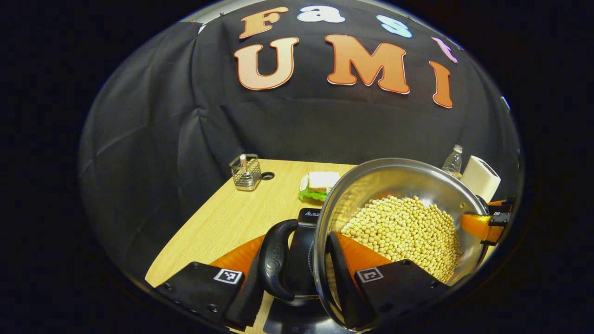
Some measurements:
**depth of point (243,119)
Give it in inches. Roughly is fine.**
25 in

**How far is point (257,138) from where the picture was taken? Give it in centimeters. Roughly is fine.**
70 cm

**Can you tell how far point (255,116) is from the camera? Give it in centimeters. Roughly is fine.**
62 cm

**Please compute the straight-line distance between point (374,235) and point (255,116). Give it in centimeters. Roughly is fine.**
66 cm

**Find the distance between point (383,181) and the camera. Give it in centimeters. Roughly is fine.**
20 cm

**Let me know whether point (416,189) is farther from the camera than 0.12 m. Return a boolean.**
true

